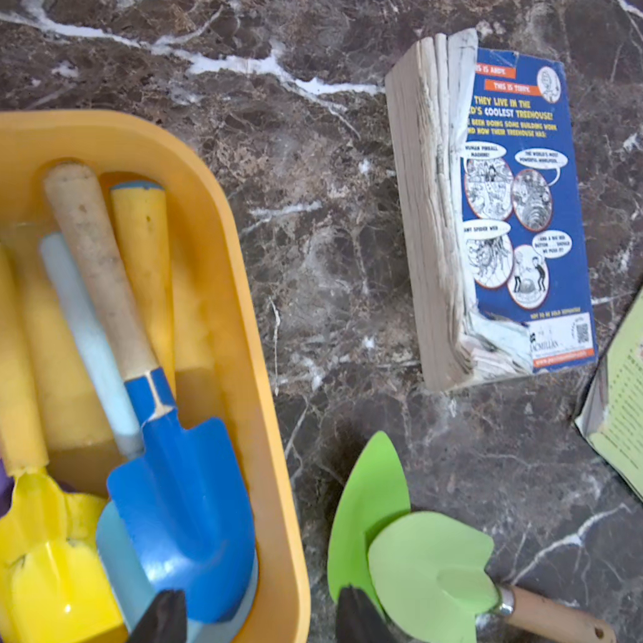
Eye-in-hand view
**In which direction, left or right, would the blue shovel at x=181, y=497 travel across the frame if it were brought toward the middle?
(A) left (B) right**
B

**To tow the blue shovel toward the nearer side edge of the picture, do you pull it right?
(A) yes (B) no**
B

